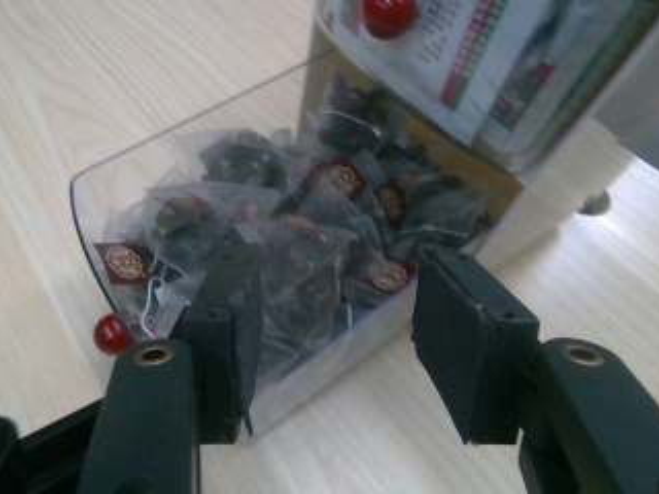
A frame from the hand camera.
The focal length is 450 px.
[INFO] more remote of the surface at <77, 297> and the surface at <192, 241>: the surface at <77, 297>
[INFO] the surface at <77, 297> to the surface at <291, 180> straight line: 120 millimetres
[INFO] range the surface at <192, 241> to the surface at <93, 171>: 52 millimetres
